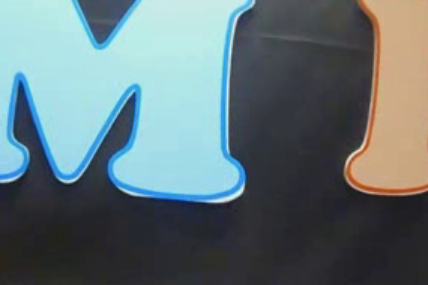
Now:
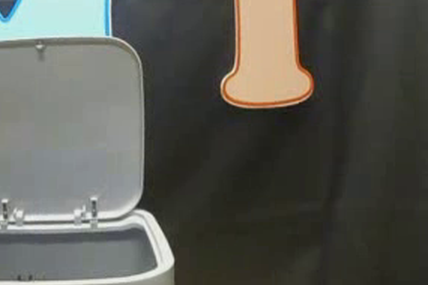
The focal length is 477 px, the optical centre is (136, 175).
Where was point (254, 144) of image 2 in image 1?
[367, 234]
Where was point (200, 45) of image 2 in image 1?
[329, 111]
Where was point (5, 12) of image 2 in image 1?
[100, 36]
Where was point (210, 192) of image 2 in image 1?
[310, 284]
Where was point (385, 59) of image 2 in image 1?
out of view
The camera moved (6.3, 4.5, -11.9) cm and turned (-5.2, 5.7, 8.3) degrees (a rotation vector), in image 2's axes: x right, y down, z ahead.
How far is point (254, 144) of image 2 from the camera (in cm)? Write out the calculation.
In image 1: (367, 234)
Lens distortion: too large to triangulate
Depth ≈ 69.2 cm
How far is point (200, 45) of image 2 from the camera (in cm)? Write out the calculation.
In image 1: (329, 111)
Lens distortion: too large to triangulate
Depth ≈ 64.5 cm
